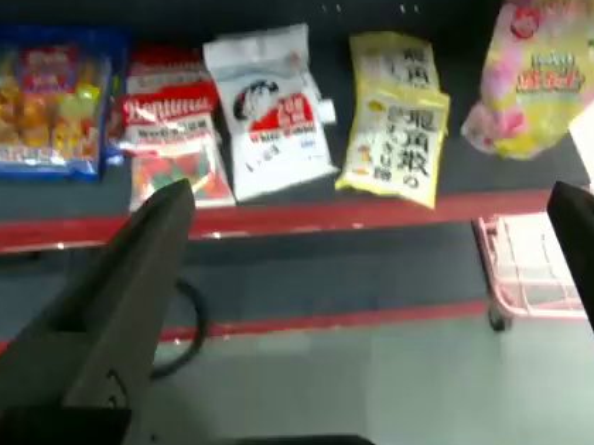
Guess how far the spot at pixel x=318, y=139 is from the lens. About 614mm.
What is the distance between the camera and the spot at pixel x=549, y=407? About 994mm.
Which is the closer of the two, the spot at pixel x=408, y=294 or the spot at pixel x=449, y=163? The spot at pixel x=449, y=163.
Would the spot at pixel x=449, y=373 be farther from the viewpoint than the spot at pixel x=276, y=206? Yes.
